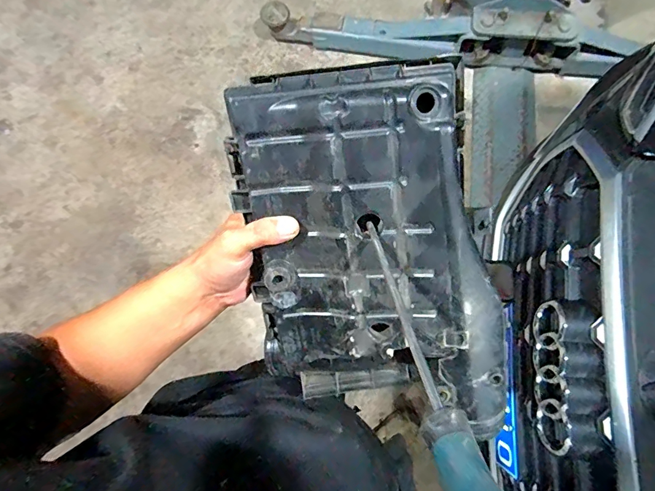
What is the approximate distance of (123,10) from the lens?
6.484 feet

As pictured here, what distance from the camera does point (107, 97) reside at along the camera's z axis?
184.5 centimetres

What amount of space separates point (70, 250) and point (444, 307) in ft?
5.685

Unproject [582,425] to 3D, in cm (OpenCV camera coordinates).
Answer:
(45.7, 32.3, 66.7)

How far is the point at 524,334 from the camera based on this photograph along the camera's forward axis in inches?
32.73

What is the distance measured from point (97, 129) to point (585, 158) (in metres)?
1.856

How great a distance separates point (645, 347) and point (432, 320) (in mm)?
555

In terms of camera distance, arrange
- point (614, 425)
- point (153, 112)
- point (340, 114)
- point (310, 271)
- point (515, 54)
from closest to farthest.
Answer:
point (340, 114) → point (310, 271) → point (614, 425) → point (515, 54) → point (153, 112)

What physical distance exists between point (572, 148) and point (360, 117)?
76.9cm

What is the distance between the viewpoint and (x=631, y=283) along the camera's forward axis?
0.672 metres

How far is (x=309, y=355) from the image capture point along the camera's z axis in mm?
399

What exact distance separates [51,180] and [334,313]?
72.00 inches

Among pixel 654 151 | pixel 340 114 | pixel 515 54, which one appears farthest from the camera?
pixel 515 54

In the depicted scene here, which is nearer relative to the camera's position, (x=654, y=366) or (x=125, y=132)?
(x=654, y=366)

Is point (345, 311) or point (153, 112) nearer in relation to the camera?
point (345, 311)

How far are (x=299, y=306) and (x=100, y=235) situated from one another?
61.86 inches

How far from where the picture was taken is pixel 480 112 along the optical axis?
164.8cm

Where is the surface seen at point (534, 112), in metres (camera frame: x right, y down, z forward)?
(0.884, -0.565, 1.603)

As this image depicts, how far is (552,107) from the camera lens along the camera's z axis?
1.633 m

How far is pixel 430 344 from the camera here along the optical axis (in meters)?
0.355

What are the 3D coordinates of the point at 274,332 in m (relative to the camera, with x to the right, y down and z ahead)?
(-0.052, 0.089, 0.409)

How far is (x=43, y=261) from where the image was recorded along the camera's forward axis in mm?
1648

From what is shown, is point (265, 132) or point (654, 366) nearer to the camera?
point (265, 132)
